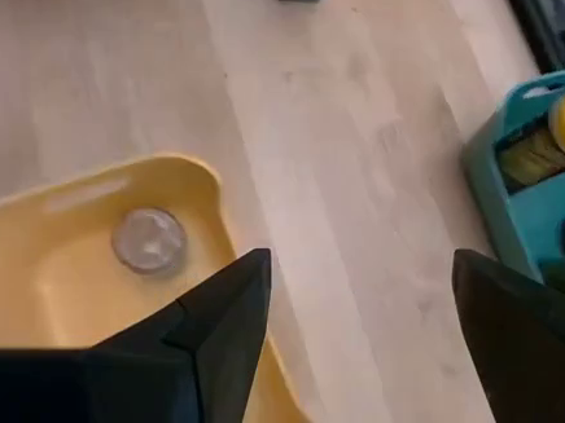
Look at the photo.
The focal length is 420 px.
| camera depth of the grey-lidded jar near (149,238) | 237 mm |
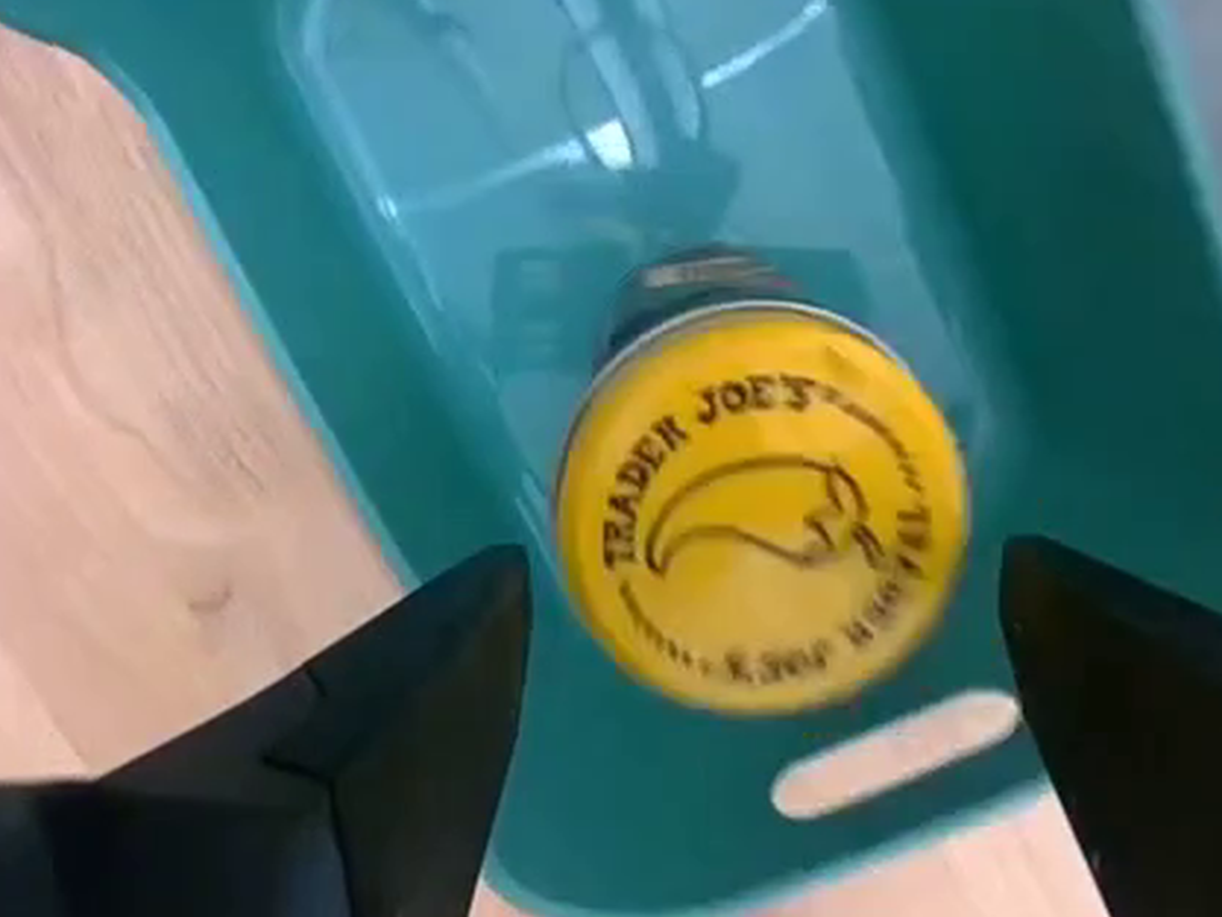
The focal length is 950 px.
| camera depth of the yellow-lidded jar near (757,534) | 107 mm |
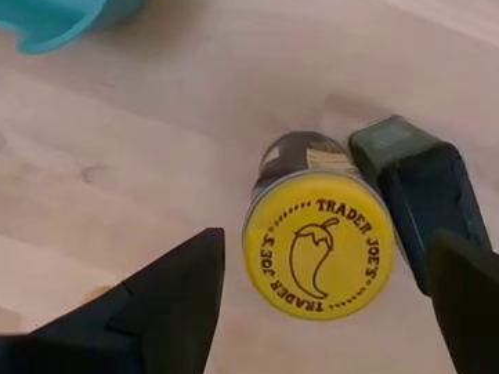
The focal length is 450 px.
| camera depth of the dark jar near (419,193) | 164 mm |
